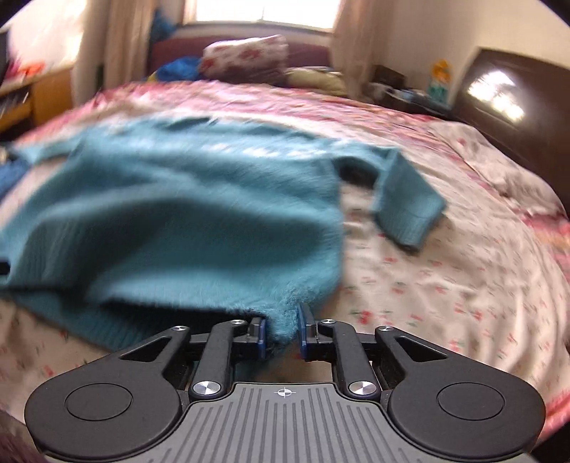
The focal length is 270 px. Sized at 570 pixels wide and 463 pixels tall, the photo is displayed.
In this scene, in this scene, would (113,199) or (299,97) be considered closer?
(113,199)

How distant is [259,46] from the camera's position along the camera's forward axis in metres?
1.375

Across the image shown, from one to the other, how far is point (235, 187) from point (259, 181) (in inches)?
1.23

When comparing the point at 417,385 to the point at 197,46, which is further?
the point at 197,46

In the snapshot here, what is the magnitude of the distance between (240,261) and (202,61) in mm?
1811

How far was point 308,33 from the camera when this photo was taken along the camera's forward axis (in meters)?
1.754

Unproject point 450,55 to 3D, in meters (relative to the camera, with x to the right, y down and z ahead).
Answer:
(1.180, -1.362, 1.256)

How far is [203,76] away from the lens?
1.457 metres

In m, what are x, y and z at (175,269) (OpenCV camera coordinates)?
(-0.080, 0.017, 0.181)

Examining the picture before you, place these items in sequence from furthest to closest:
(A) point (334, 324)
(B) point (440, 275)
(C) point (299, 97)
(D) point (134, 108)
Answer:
1. (C) point (299, 97)
2. (D) point (134, 108)
3. (B) point (440, 275)
4. (A) point (334, 324)

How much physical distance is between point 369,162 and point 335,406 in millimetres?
363

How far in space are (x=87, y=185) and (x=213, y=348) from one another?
0.301 m

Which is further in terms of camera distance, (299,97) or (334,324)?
(299,97)

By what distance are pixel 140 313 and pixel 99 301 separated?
39 millimetres

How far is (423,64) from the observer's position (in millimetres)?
1576

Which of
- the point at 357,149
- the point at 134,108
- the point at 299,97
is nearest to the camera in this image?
the point at 357,149

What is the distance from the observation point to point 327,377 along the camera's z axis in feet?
0.521

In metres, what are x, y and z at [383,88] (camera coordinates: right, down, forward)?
(0.745, -1.206, 1.677)

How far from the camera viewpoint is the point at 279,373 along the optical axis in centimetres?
14.8

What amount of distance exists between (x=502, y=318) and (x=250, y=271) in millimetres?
286

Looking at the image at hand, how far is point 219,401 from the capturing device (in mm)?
52

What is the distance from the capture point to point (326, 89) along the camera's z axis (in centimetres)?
149.6

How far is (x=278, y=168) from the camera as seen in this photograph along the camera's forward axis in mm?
333
